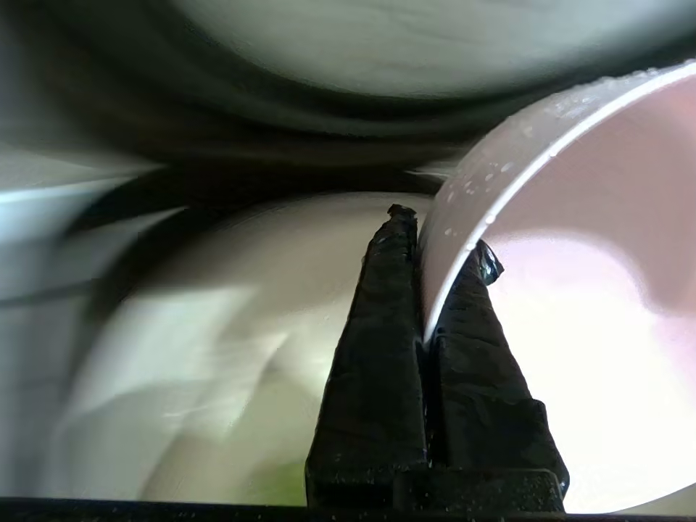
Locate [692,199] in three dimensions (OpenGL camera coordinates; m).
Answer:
(0.116, 0.021, -0.155)

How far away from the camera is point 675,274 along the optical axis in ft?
0.56

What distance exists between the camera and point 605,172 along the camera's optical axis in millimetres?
154

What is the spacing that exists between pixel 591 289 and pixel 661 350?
0.115 feet

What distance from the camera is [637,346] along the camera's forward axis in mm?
178

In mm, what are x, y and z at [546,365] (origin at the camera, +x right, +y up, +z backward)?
(77, -41, -182)

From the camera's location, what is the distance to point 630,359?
7.00 inches

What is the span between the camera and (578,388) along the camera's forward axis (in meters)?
0.18

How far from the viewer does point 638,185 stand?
6.18 inches

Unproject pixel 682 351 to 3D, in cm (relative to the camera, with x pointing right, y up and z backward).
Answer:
(12.5, -3.4, -17.1)

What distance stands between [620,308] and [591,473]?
62 millimetres

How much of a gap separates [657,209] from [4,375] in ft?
1.12

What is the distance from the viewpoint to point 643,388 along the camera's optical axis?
0.571 ft

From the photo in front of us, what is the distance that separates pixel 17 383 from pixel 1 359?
19mm

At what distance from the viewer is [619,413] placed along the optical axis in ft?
0.57

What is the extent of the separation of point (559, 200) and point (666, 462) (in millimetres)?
101

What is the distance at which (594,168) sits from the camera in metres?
0.15
